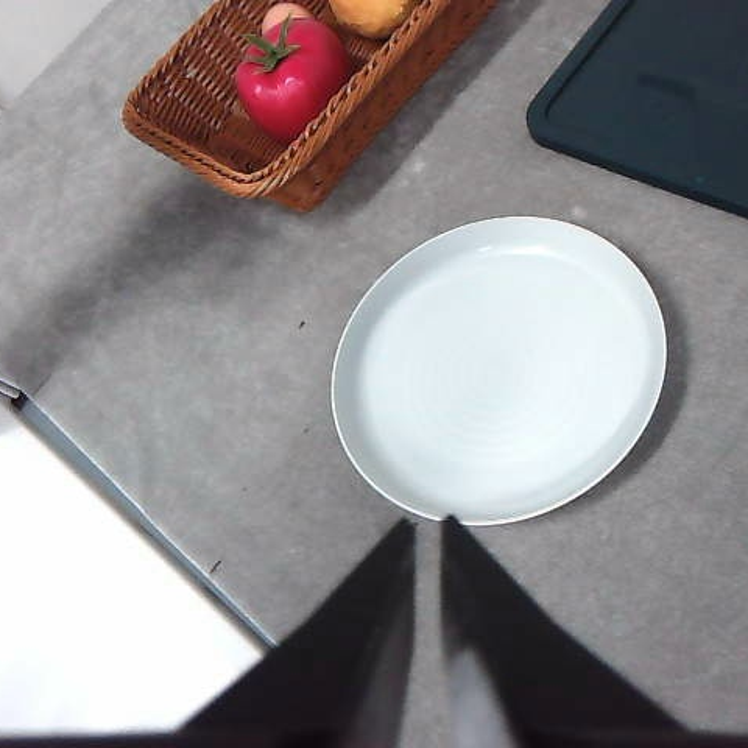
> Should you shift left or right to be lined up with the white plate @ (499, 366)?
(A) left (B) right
(B) right
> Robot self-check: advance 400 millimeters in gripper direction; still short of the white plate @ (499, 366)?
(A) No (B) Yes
(A) No
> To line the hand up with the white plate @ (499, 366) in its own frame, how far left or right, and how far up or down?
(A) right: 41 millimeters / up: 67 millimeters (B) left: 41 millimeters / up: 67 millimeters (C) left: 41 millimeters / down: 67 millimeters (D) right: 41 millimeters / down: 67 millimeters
(D) right: 41 millimeters / down: 67 millimeters
